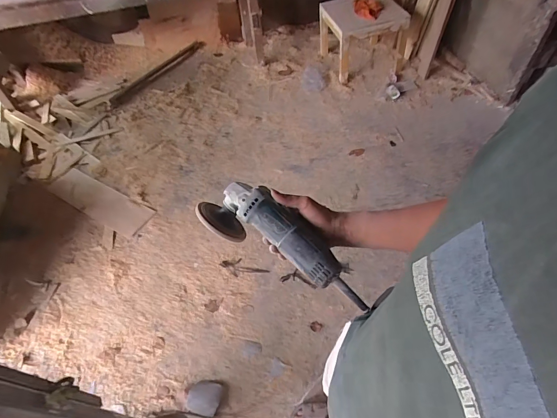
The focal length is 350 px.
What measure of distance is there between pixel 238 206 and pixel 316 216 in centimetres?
13.6

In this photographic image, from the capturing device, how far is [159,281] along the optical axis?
5.982 feet

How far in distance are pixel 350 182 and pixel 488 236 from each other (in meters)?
1.900

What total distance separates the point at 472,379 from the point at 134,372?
164.9 cm

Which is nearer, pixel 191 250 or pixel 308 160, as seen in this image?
pixel 191 250

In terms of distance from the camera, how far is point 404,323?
0.307m

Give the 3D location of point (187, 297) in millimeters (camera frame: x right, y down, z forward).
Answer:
(-456, 442, 1754)

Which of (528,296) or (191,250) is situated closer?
(528,296)

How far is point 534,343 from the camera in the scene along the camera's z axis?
191mm

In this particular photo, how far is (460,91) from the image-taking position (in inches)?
98.72

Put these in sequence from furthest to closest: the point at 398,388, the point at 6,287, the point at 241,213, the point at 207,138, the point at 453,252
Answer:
the point at 207,138 > the point at 6,287 > the point at 241,213 > the point at 398,388 > the point at 453,252

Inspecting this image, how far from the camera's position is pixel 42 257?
2.042m

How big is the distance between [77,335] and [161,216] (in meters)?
0.753

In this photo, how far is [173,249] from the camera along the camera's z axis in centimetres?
195.0

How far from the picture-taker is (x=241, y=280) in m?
1.781

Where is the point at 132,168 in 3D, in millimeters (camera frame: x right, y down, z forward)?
(-1012, -280, 2435)

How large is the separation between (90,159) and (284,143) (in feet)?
4.666

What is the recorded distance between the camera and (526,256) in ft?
0.683

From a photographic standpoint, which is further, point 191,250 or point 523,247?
point 191,250

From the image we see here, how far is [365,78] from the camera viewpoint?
8.848ft

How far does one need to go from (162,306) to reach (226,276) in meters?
0.338

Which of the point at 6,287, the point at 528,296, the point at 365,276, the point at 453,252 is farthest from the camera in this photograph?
the point at 6,287

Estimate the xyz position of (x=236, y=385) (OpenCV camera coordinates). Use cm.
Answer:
(-17.6, 74.7, 147.4)
